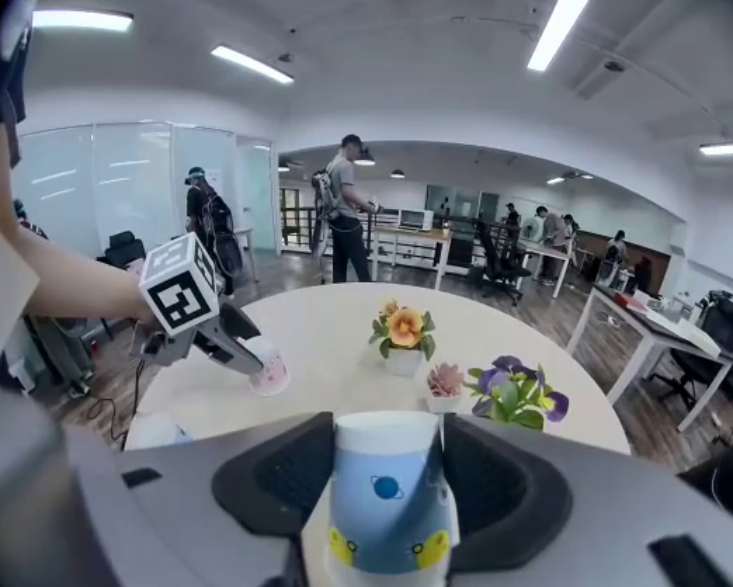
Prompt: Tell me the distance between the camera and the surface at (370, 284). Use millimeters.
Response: 841 millimetres

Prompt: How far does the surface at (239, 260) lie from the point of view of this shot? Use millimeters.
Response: 2451 millimetres

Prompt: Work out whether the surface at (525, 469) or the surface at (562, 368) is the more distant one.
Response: the surface at (562, 368)

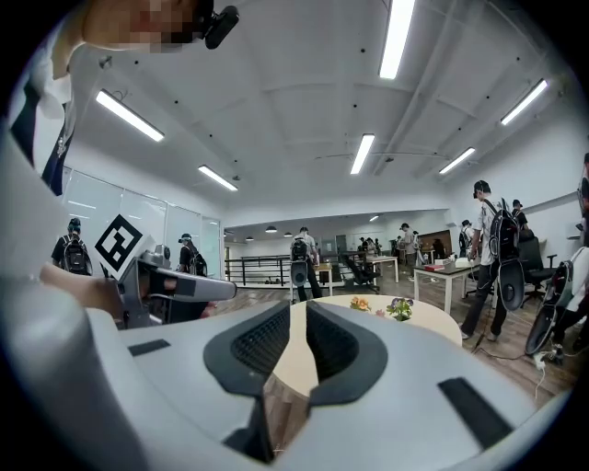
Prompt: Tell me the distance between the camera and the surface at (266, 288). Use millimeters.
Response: 4152 millimetres

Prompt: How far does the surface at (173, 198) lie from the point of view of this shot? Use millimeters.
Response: 2667 millimetres

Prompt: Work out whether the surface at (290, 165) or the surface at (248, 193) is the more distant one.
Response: the surface at (248, 193)

